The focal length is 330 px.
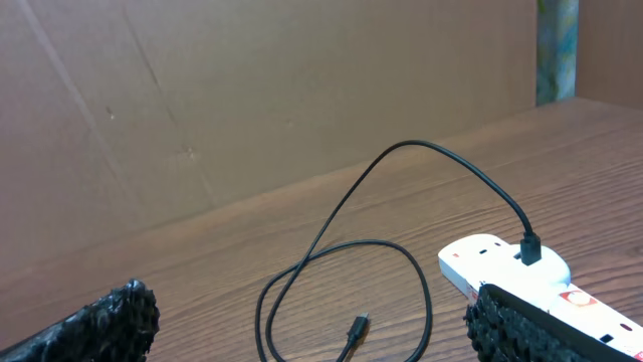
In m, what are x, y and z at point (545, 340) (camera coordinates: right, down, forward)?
(0.047, 0.033, 0.067)

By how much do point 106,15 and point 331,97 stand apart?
38.4cm

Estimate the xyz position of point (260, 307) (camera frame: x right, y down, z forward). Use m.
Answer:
(-0.065, 0.143, 0.364)

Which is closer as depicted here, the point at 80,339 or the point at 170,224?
the point at 80,339

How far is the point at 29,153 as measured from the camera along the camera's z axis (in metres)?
0.58

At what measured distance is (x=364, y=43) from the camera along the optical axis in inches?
22.12

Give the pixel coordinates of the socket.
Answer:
(502, 259)

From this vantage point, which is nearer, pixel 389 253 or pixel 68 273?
pixel 389 253

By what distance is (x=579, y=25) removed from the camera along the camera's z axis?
1.900 ft

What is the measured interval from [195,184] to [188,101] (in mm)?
158

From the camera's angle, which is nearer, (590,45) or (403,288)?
(403,288)

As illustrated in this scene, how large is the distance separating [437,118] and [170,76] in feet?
1.61

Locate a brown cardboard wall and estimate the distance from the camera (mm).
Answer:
(251,92), 574 mm

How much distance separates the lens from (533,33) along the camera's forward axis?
22.90 inches

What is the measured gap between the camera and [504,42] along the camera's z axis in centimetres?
58.3

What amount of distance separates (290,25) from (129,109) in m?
0.32

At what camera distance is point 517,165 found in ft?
1.54

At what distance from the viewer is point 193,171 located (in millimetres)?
618

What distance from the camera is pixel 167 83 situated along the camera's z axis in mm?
557
